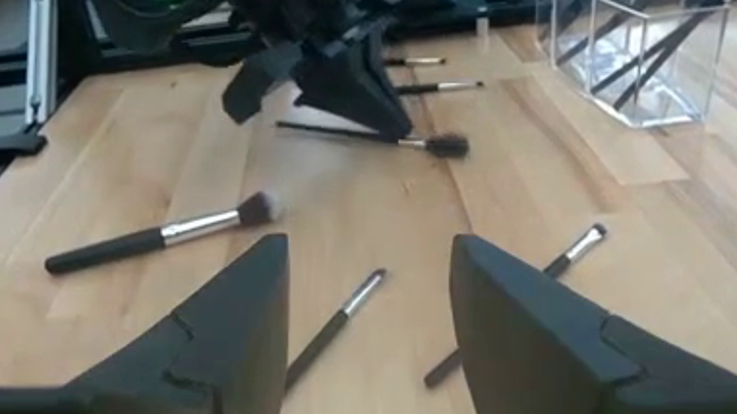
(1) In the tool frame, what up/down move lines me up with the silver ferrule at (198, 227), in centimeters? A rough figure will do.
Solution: 12 down
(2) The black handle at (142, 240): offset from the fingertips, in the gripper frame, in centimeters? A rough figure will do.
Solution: 11 to the left, 12 down and 23 forward
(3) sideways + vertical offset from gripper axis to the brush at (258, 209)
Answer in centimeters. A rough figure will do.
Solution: 5 to the left and 11 down
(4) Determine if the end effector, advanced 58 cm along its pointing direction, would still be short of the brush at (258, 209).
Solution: no
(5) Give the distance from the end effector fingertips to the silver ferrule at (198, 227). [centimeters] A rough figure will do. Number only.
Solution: 28
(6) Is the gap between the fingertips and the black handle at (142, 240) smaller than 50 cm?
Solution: yes
